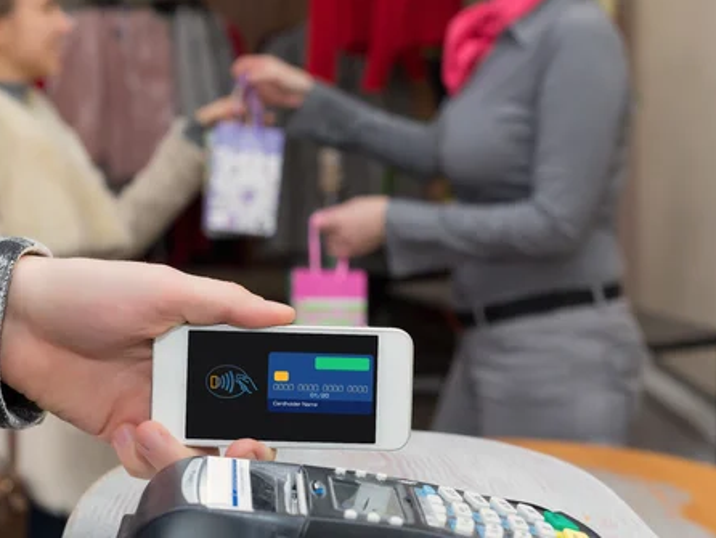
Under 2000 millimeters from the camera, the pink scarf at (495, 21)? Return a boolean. False
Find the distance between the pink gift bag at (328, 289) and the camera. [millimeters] Its depth is about 2383 millimeters.
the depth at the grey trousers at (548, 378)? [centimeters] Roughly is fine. It's roughly 251 centimeters from the lens.
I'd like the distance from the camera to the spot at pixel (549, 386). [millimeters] Estimated at 2507 millimeters.
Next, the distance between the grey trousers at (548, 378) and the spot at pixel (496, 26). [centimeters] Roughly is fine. Somewhere around 57 centimeters.
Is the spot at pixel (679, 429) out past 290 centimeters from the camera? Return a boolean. True
